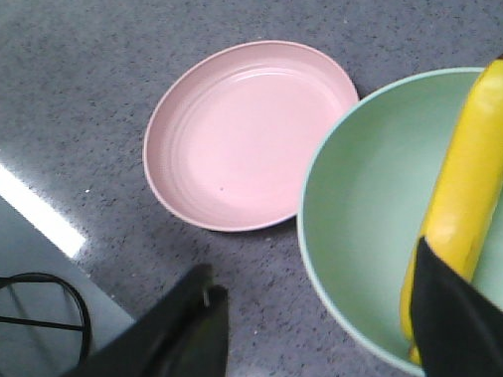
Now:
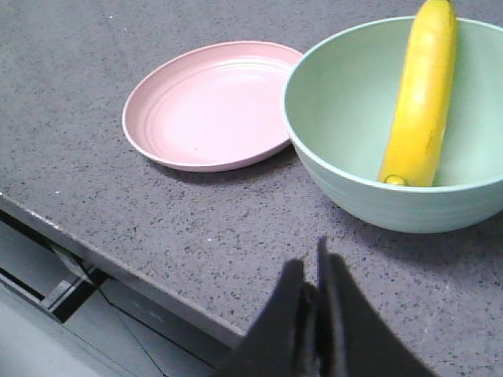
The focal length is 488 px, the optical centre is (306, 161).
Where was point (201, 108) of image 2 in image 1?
[228, 129]
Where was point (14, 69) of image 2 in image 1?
[39, 55]
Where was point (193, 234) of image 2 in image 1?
hidden
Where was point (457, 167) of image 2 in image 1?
out of view
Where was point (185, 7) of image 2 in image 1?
out of view
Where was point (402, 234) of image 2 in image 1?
hidden
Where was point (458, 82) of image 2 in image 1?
out of view
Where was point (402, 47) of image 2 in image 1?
[455, 101]
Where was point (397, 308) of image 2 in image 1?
out of view
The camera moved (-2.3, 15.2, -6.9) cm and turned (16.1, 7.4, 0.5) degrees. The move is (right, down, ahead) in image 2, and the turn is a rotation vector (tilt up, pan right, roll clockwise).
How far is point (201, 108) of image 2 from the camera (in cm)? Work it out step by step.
Match in image 1: (228, 129)
Lens distortion: small
With the camera's turn undone = (228, 129) rotated by (-16.1, -7.4, -0.5) degrees = (159, 270)
Disparity in y = 270 − 108 = 162 px
Pixels from centre = 270 − 161 = 109 px
Depth = (focal length × move down − pixels from centre × move ahead) / disparity = (488 × 15.2 − 109 × (-6.9)) / 162 = (7417.6 − (-752.1)) / 162 = 8169.7 / 162 = 50.4 cm
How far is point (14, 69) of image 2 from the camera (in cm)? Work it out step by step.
Match in image 1: (39, 55)
Lens distortion: small
With the camera's turn undone = (39, 55) rotated by (-16.1, -7.4, -0.5) degrees = (-43, 194)
Disparity in y = 194 − 69 = 125 px
Pixels from centre = 194 − 161 = 33 px
Depth = (focal length × move down − pixels from centre × move ahead) / disparity = (488 × 15.2 − 33 × (-6.9)) / 125 = (7417.6 − (-227.7)) / 125 = 7645.3 / 125 = 61.2 cm
